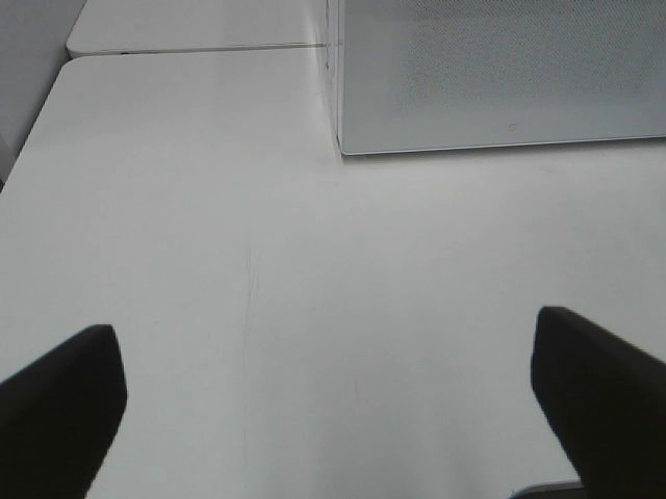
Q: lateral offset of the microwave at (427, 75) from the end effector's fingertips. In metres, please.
0.093 m right

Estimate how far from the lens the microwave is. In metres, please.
roughly 0.468 m

